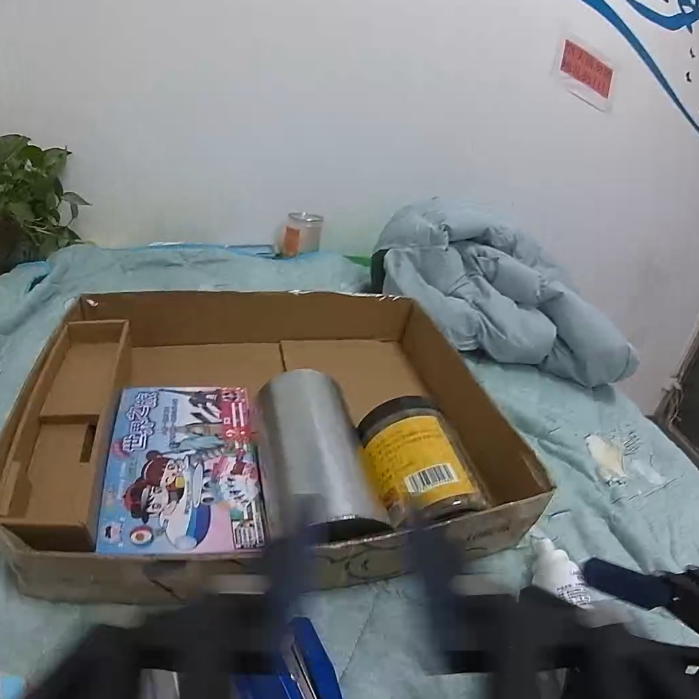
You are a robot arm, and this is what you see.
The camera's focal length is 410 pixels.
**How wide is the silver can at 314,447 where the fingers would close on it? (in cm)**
The width of the silver can at 314,447 is 7.8 cm.

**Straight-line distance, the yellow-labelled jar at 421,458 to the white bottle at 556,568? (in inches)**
Straight-line distance, the yellow-labelled jar at 421,458 to the white bottle at 556,568: 6.4 in.

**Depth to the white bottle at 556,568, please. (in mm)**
The range from the camera to the white bottle at 556,568 is 310 mm.

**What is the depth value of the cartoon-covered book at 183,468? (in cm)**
The cartoon-covered book at 183,468 sits 31.6 cm from the camera.

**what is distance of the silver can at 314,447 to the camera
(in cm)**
The silver can at 314,447 sits 30.0 cm from the camera.

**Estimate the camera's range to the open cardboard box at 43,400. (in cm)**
In camera coordinates, the open cardboard box at 43,400 has a depth of 31.2 cm.

